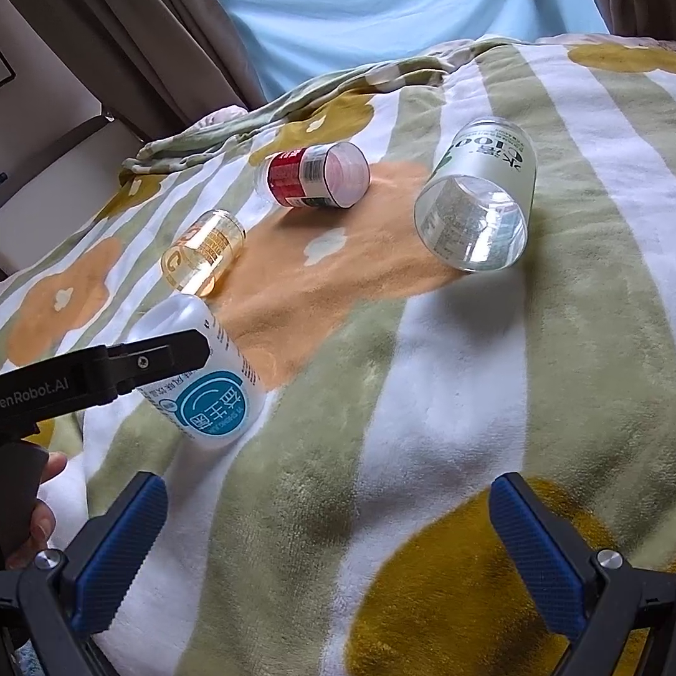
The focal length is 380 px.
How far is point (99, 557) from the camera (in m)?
0.069
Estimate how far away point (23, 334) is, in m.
0.531
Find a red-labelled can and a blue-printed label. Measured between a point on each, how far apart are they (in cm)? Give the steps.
Red-labelled can: at (330, 174), depth ≈ 31.6 cm
Blue-printed label: at (212, 405), depth ≈ 20.0 cm
Gap across the image ≈ 20.6 cm
Depth gap = 31.6 - 20.0 = 11.6 cm
Straight-line distance = sqrt(gap across the image^2 + depth gap^2) = sqrt(20.6^2 + 11.6^2) = 23.6 cm
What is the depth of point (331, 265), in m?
0.279
